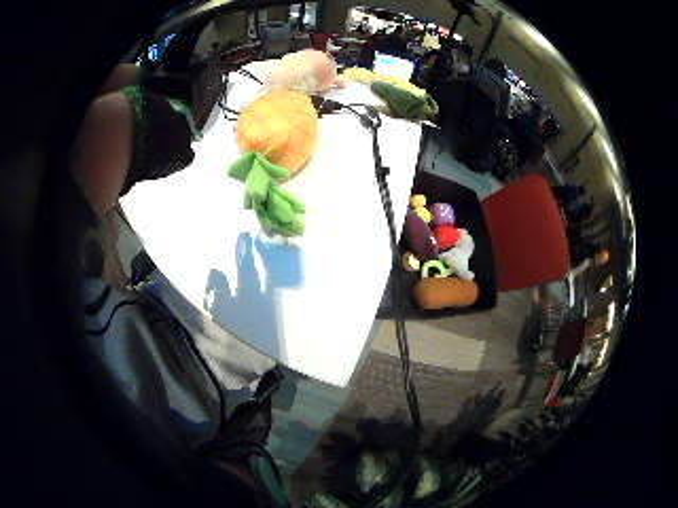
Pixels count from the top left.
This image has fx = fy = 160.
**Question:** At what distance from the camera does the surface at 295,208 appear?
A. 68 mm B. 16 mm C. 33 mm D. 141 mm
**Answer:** D. 141 mm

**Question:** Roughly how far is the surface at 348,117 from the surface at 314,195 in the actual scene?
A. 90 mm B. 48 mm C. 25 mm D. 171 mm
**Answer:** D. 171 mm

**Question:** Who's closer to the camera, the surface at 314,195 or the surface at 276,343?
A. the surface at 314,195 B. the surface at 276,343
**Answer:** B. the surface at 276,343

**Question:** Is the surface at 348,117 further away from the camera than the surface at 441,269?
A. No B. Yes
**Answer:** A. No

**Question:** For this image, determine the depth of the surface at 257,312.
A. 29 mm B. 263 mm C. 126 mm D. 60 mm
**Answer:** C. 126 mm

